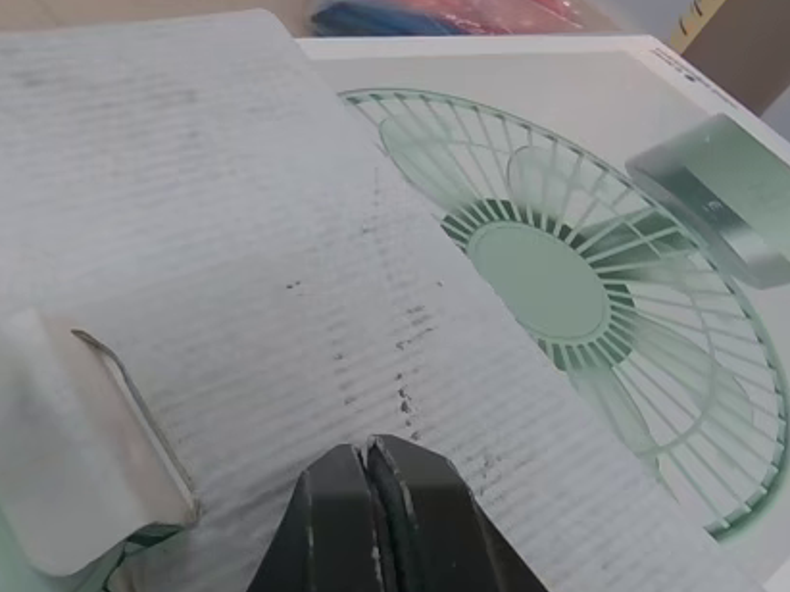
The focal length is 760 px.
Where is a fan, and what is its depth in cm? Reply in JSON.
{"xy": [612, 283], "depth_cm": 15.5}
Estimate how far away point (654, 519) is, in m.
0.12
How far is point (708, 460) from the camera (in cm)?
13.4
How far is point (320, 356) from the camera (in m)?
0.12
